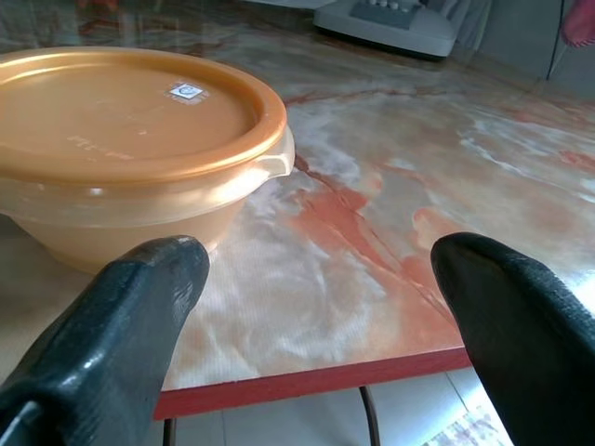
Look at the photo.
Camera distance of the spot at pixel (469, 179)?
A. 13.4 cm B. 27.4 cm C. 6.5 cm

B.

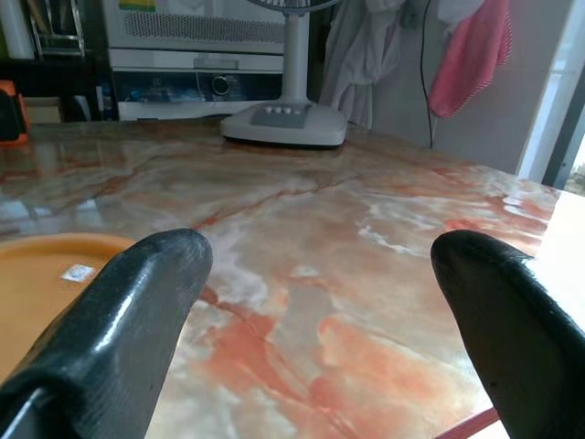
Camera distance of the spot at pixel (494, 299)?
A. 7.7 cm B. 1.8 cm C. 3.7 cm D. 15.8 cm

A.

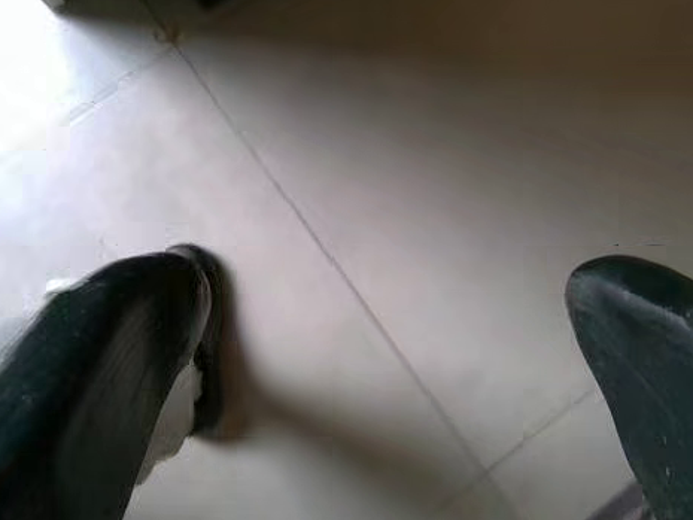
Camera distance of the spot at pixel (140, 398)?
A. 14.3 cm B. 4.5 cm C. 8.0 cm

C.

